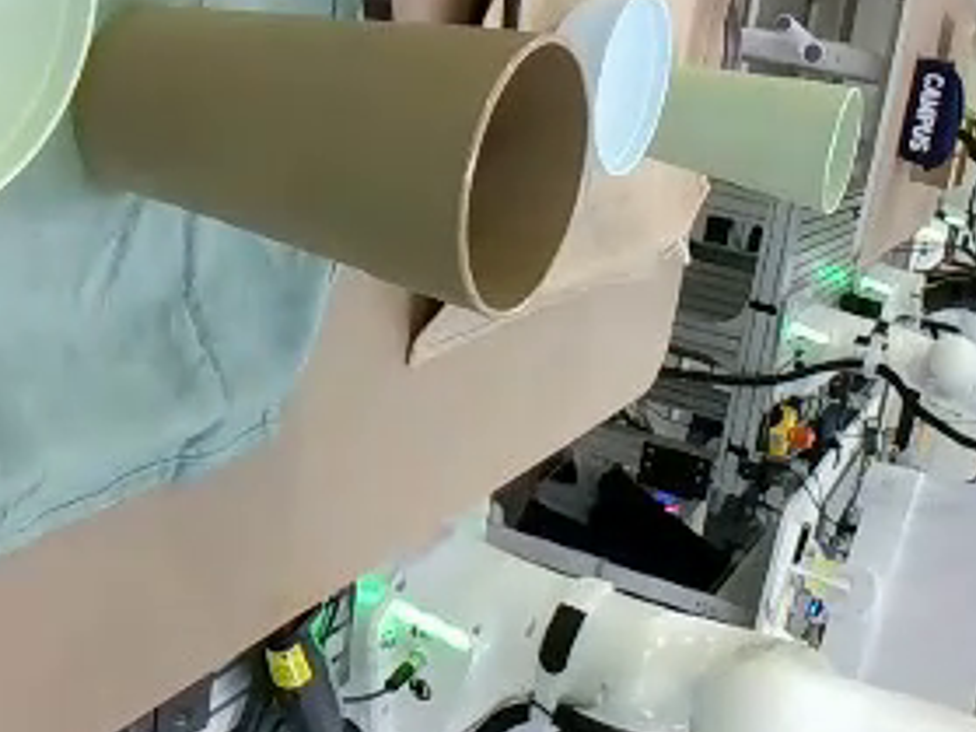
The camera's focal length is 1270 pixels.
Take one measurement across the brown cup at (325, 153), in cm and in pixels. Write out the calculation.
Actual span ≈ 7.2 cm
Endpoints: (302, 248), (358, 23)
Span in pixels = sqrt((358 - 302)^2 + (248 - 23)^2) = 232 px
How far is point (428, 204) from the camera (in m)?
0.35
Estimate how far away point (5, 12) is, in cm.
34.2
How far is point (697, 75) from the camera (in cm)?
82.5
